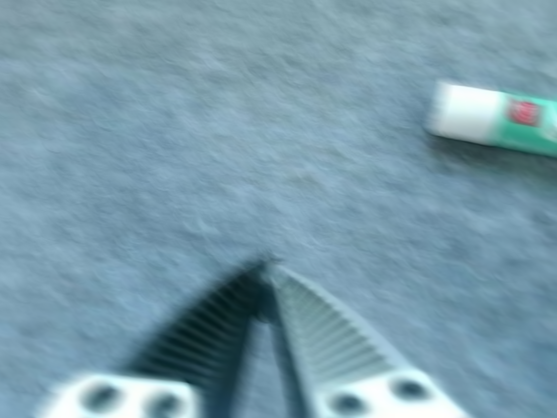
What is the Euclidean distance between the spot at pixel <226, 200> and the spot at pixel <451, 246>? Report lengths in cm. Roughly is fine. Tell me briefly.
Roughly 9 centimetres.
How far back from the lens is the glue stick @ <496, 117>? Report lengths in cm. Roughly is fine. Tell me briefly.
16 centimetres, roughly.
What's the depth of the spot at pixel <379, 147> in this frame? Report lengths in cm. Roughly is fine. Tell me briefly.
The camera is 17 centimetres from the spot at pixel <379, 147>.
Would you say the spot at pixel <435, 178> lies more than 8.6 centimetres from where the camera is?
Yes.
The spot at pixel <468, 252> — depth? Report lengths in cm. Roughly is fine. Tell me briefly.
I'd estimate 15 centimetres.
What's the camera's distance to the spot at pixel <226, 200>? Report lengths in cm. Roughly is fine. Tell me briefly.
The camera is 17 centimetres from the spot at pixel <226, 200>.
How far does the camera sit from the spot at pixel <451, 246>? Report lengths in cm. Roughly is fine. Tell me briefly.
15 centimetres or so.
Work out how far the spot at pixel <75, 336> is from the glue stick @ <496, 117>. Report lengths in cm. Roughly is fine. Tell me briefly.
Roughly 19 centimetres in a straight line.
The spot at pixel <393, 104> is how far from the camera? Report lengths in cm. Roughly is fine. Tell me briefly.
It's 17 centimetres away.
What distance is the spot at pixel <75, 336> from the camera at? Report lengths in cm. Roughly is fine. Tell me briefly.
16 centimetres or so.
